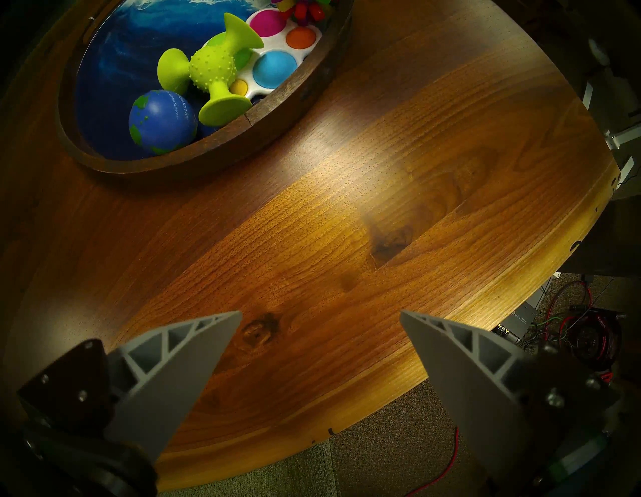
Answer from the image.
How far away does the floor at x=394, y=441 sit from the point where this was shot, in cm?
roughly 100.5 cm

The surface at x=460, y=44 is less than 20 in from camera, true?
yes

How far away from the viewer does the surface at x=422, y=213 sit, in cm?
roughly 25.1 cm

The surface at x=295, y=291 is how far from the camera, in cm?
roughly 25.6 cm

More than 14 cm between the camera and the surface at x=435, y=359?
no

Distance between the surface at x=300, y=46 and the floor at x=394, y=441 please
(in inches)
roughly 54.8 in

